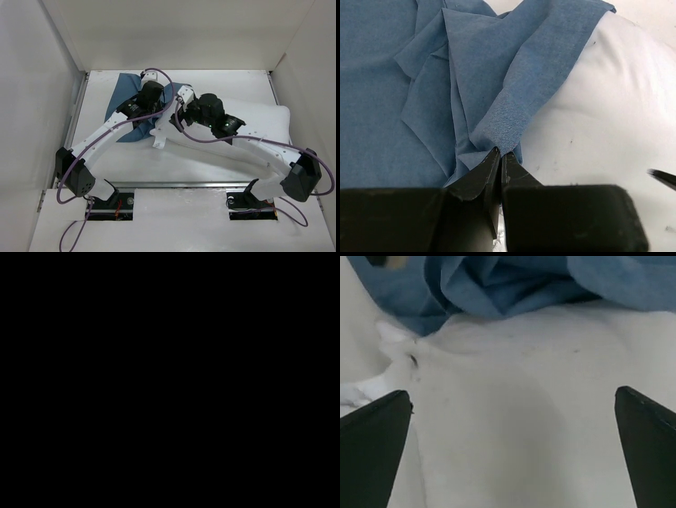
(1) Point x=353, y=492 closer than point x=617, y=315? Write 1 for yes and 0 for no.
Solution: 1
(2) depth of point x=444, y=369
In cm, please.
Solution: 24.0
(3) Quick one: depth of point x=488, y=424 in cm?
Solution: 22.6
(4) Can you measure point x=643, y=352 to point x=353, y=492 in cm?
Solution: 18.4
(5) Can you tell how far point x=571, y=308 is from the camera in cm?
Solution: 24.2
